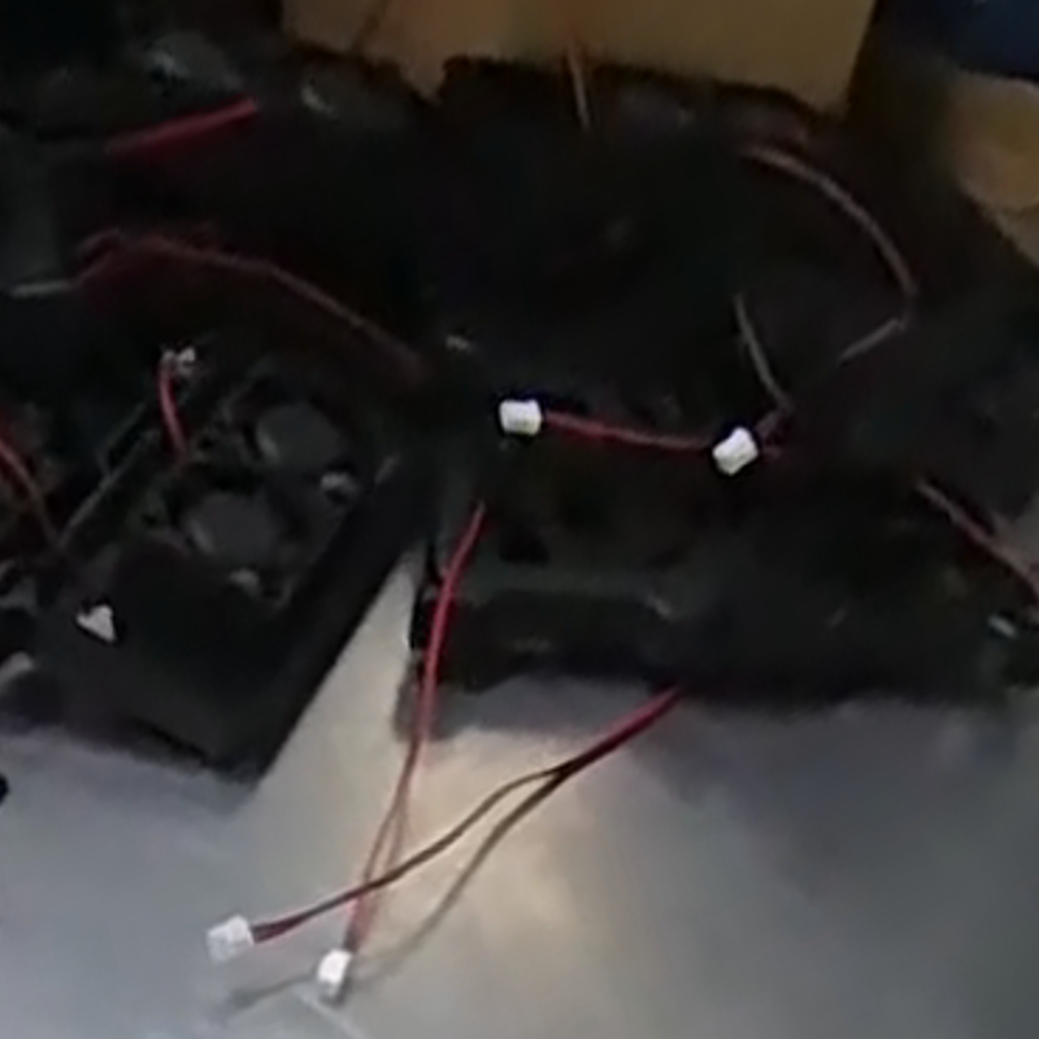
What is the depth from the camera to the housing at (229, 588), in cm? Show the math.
Edges: (338, 382), (121, 721)
Physical size across the view ≈ 9.6 cm
Size in the image = √((338 − 121)² + (721 − 382)²) = 403 px
Focal length ≈ 2100 px
Depth = focal length × physical size ÷ size in the image = 2100 × 9.6 ÷ 403 = 50.0 cm
